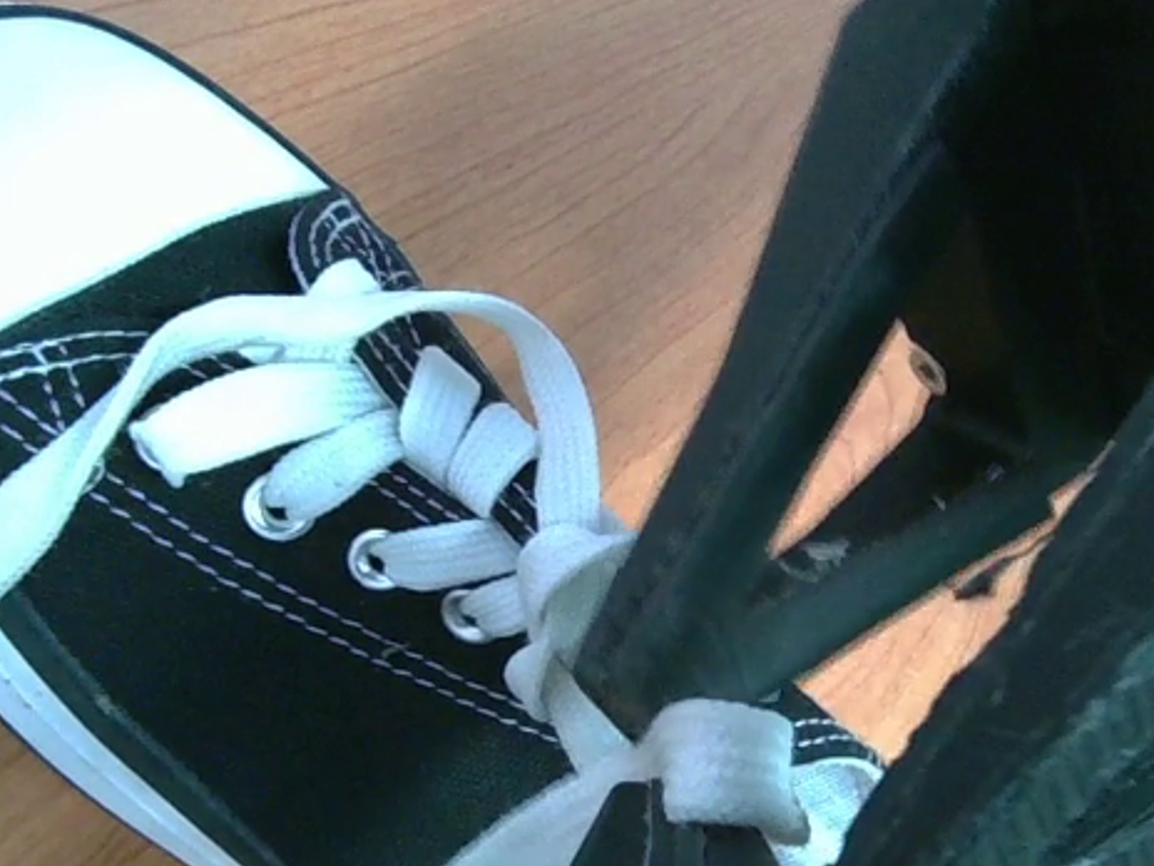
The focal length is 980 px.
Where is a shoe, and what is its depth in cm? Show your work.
Position in the image: (207, 526)
Edges: (39, 750), (370, 220)
Apparent span = sqrt((370 - 39)^2 + (750 - 220)^2) = 625 px
Real span ≈ 9.4 cm
Distance = focal length * real span / apparent span = 980 * 9.4 / 625 = 14.7 cm
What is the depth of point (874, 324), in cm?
9.2
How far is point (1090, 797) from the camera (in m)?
0.07
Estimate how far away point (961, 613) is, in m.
0.25
